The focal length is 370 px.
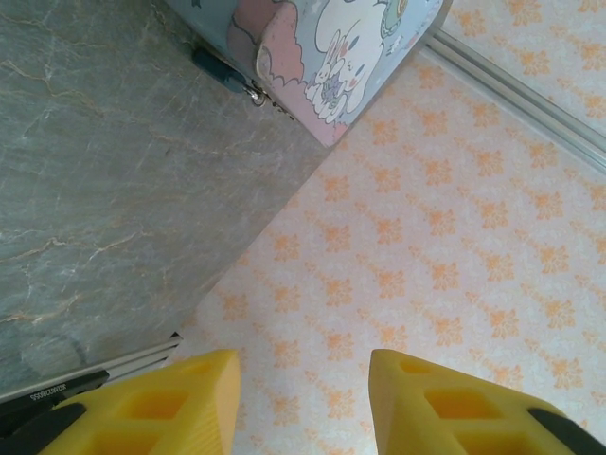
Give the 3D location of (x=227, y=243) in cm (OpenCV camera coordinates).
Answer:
(-9.5, 2.0, 50.2)

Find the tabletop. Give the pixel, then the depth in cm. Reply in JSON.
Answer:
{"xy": [95, 209], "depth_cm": 23.5}

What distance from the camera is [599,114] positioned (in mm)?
609

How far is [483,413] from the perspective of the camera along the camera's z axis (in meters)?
0.07

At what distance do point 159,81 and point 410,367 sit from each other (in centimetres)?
19.5

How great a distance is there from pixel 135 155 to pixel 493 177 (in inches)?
25.03

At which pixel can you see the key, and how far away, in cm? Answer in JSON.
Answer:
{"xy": [217, 68], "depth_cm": 21.0}

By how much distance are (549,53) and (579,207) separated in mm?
267

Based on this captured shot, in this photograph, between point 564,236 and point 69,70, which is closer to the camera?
point 69,70

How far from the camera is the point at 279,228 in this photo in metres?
0.69

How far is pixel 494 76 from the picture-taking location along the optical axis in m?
0.68

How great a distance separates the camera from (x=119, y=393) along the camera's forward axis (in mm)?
68

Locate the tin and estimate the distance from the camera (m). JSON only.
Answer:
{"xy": [322, 47], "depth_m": 0.162}

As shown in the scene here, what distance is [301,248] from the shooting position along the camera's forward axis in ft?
2.23

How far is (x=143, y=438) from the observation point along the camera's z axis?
5.9 centimetres

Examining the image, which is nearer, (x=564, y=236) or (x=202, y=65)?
(x=202, y=65)

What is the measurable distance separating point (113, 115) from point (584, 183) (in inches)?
29.96

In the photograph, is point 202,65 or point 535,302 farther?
point 535,302

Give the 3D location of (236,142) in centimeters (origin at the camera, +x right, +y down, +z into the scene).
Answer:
(-5.4, -7.5, 32.6)

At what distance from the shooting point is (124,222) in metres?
0.27
